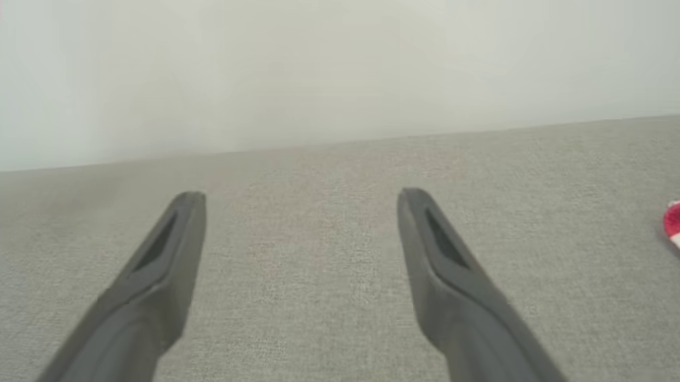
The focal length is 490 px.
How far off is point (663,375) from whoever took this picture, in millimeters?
228 mm
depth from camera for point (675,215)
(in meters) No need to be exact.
0.29 m
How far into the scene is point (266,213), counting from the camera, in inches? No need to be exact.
15 in
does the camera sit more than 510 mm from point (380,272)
No
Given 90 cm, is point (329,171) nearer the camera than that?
Yes
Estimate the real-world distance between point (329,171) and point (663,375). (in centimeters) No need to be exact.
28 cm
